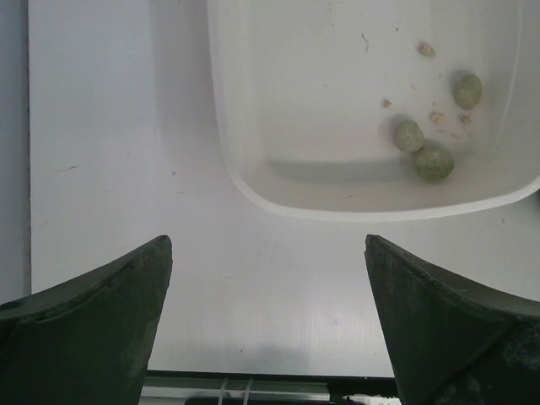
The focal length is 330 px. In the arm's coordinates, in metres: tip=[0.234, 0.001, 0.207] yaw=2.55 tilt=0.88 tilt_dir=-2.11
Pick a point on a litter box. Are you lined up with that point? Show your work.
Litter box: at (306, 71)
Going straight down, the gripper lands at: (281, 221)
Error right in the picture ~ 0.027 m
Error up in the picture ~ 0.153 m
Picture right, in the arm's axes = (cos(yaw), sin(yaw)) = (cos(2.55), sin(2.55)) = (-0.830, 0.558)
Picture up, in the arm's axes = (-sin(yaw), cos(yaw)) = (-0.558, -0.830)
Move = error right * picture right + error up * picture up = 0.027 * (-0.830, 0.558) + 0.153 * (-0.558, -0.830) = (-0.108, -0.112) m
Goal = tip + move = (0.234, 0.001) + (-0.108, -0.112) = (0.126, -0.111) m
Distance to move = sqrt((-0.108)**2 + (-0.112)**2) = 0.156 m
Lined up (within 0.02 m)? 0.156 >= 0.02, so no
